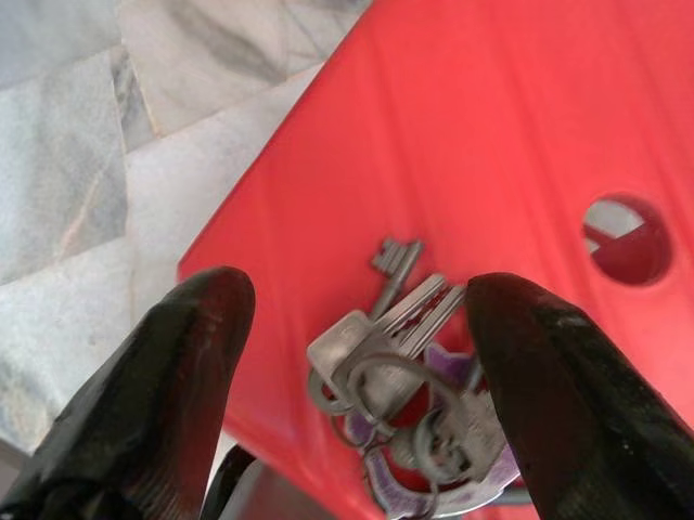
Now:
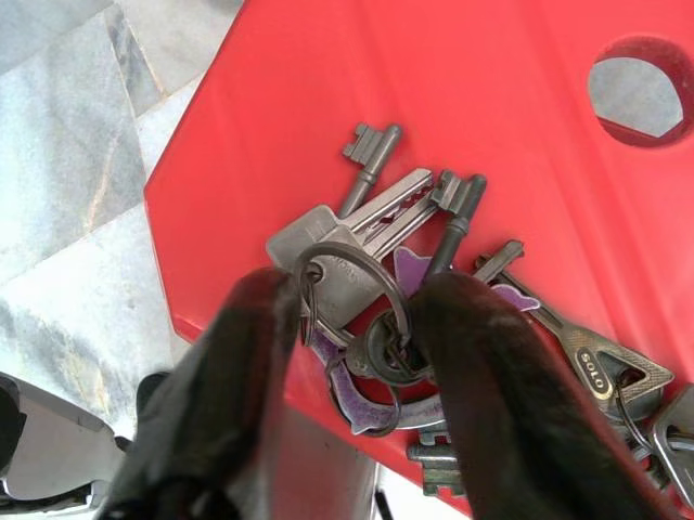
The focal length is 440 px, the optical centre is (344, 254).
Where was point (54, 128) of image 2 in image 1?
[38, 153]
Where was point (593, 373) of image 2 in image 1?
hidden
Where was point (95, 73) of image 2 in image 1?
[91, 105]
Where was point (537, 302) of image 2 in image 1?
hidden
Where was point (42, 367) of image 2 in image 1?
out of view
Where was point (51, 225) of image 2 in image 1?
[17, 250]
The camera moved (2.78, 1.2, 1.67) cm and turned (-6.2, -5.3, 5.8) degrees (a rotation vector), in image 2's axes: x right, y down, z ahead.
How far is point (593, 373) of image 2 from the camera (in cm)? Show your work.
Match in image 1: hidden, so can't triangulate
Depth by eye ≈ 11.5 cm
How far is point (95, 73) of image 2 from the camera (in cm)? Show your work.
Match in image 1: (91, 105)
Lens distortion: small
Corrected for the turn = (91, 105) rotated by (6.2, 5.3, -5.8) degrees = (118, 83)
Disparity in x = 118 − 95 = 23 px
Pixels from centre = 118 − 344 = -226 px
Depth = (focal length × move right − pixels from centre × move ahead) ÷ disparity = (440 × 2.78 − (-226) × 1.67) ÷ 23 = (1223.2 − (-377.42)) ÷ 23 = 1600.62 ÷ 23 = 69.6 cm
